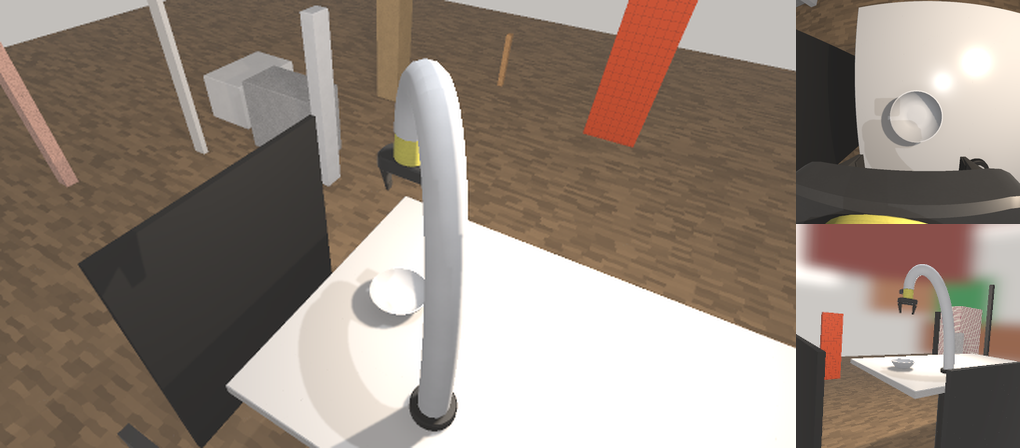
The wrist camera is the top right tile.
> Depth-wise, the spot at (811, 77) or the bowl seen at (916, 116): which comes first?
The bowl seen at (916, 116) is nearer.
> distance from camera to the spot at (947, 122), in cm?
Depth: 43.0 centimetres.
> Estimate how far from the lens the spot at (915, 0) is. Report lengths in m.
Estimated at 1.038 metres.
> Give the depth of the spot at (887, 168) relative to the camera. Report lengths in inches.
The depth is 18.4 inches.
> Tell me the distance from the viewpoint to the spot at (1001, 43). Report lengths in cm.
The spot at (1001, 43) sits about 38.1 centimetres away.
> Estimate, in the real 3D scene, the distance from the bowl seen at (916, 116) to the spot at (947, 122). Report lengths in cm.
My estimate is 8.9 centimetres.
